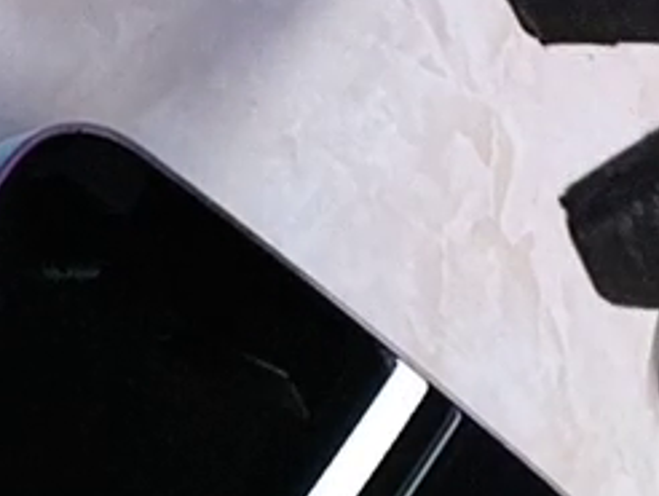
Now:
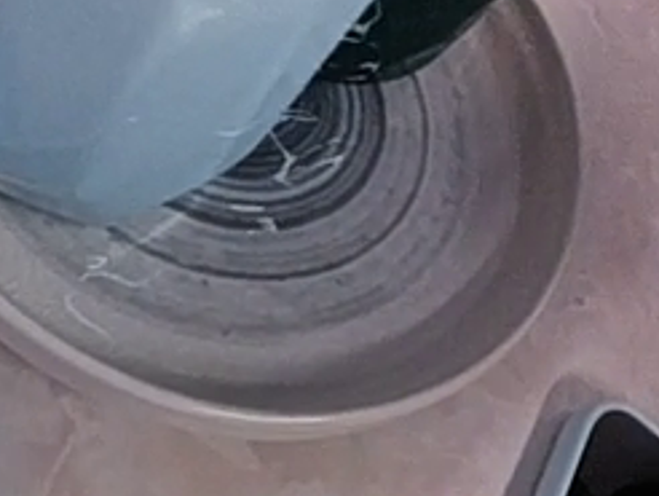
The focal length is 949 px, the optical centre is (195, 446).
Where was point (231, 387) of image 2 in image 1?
out of view
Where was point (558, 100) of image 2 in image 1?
out of view
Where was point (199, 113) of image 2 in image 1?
out of view
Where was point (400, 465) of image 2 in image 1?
out of view
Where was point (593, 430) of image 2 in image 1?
out of view
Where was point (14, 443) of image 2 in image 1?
out of view
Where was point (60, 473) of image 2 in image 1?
out of view
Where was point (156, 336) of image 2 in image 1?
out of view
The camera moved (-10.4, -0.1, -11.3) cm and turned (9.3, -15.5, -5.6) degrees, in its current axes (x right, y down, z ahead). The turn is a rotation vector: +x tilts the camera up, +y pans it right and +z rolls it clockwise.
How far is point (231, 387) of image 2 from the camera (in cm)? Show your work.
Same point in image 1: out of view, so can't triangulate
Depth by eye ≈ 20.1 cm
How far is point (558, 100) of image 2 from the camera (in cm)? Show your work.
Same point in image 1: out of view, so can't triangulate
Depth by eye ≈ 23.5 cm
